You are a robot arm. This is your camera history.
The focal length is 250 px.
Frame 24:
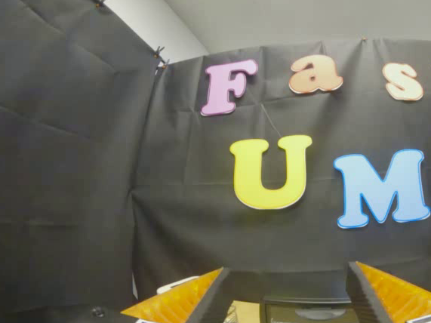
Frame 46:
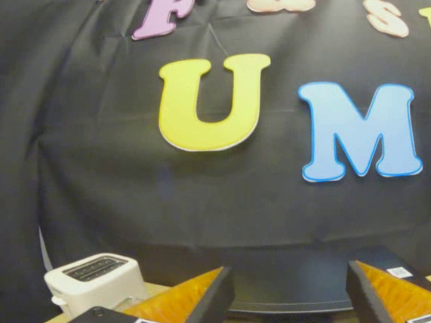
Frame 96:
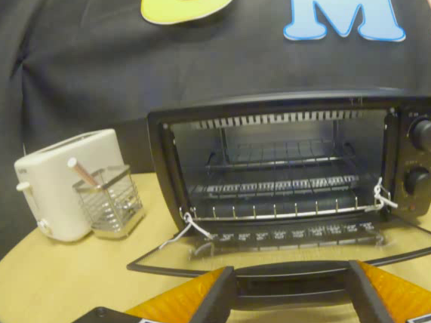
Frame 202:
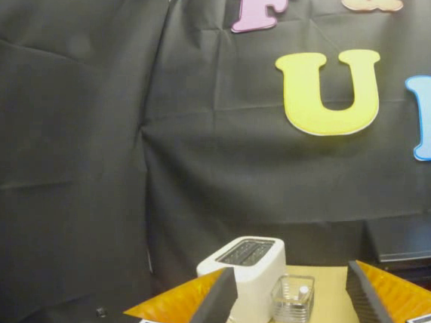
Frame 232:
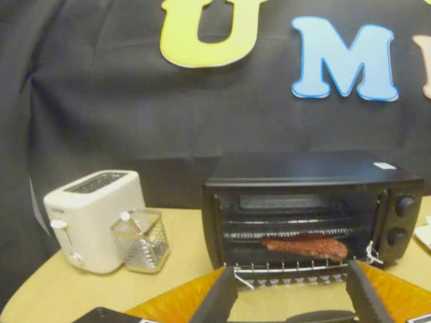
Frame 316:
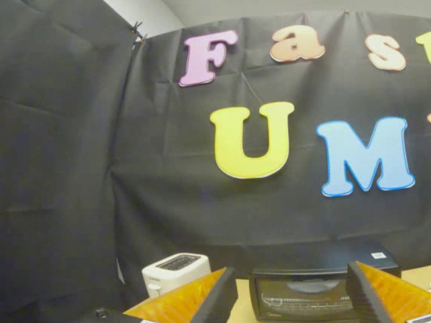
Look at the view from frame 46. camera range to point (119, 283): 40.9 cm
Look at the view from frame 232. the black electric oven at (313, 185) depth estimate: 30.8 cm
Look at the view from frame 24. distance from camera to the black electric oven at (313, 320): 43.3 cm
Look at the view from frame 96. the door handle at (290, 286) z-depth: 13.4 cm
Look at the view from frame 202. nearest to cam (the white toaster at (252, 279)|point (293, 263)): the white toaster at (252, 279)
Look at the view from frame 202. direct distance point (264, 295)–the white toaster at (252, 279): 6.4 cm
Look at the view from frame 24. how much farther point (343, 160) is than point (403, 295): 77.4 cm
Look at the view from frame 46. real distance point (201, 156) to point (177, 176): 9.0 cm
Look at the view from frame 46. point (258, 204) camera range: 61.2 cm
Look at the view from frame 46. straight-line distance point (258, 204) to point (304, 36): 62.2 cm
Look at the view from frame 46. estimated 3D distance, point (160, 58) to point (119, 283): 74.9 cm
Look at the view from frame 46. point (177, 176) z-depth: 66.2 cm
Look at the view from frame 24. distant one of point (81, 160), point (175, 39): point (175, 39)
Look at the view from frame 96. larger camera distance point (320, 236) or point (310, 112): point (320, 236)
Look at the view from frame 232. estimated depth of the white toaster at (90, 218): 37.5 cm
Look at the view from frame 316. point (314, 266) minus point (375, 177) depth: -26.3 cm
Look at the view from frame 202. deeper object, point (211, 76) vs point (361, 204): point (211, 76)
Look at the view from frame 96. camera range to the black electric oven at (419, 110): 18.5 cm
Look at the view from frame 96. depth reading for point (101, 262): 31.6 cm
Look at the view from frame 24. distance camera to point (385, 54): 89.5 cm
